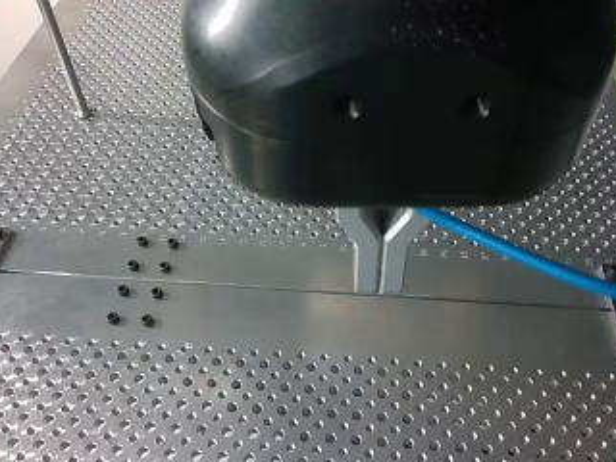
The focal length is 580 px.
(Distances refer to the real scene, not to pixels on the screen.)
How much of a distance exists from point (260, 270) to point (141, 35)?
1.515 feet

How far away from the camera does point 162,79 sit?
77.2 cm

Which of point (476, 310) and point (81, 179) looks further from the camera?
point (81, 179)

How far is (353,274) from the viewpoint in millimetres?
555

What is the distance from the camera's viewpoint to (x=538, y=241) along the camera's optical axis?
22.79 inches

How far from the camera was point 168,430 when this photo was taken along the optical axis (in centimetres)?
45.5

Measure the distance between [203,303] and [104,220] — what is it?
0.498 ft

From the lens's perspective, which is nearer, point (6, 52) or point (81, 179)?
point (81, 179)

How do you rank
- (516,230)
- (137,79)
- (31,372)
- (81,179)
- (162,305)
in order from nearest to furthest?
(31,372), (162,305), (516,230), (81,179), (137,79)

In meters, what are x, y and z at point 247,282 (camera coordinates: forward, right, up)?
(0.550, -0.057, -0.048)

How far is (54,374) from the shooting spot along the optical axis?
0.490m

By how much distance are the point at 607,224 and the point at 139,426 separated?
0.486m

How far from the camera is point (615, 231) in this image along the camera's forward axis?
23.04 inches

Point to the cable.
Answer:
(574,280)

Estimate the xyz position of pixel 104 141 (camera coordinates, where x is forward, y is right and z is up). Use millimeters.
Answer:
(690, -233, 103)

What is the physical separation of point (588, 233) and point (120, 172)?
1.640 feet

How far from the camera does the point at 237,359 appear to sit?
1.627ft

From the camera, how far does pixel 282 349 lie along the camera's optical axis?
0.502m
